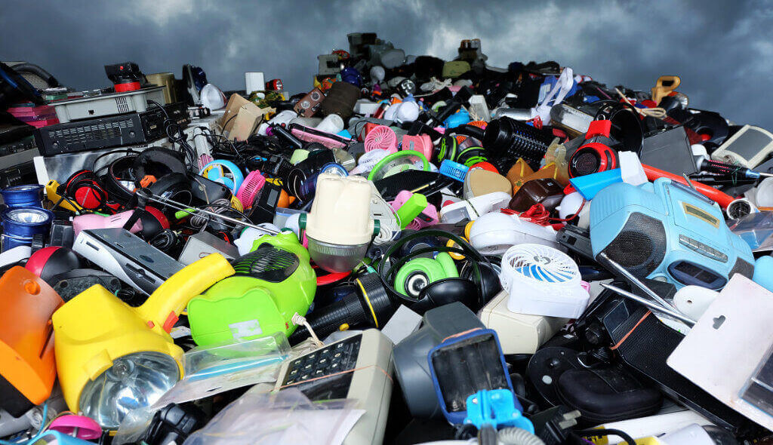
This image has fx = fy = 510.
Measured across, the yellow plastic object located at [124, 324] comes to 13.1 cm.
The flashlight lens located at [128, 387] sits 53.0 cm from the camera.
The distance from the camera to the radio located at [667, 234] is 67.5 cm.
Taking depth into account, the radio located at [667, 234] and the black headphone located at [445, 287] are 30.6 cm apart.
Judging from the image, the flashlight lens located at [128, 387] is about 10.8 cm long.
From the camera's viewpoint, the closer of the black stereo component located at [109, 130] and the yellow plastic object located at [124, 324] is the yellow plastic object.
